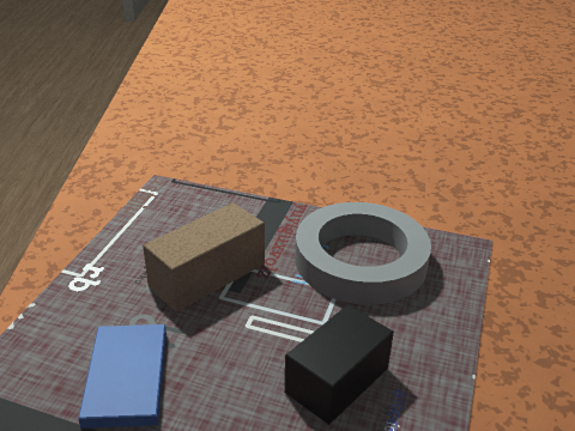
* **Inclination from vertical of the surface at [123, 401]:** 90 degrees
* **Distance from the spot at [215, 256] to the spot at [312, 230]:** 9.8 cm
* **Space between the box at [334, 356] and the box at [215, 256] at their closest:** 10.9 cm
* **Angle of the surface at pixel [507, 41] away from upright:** 90 degrees
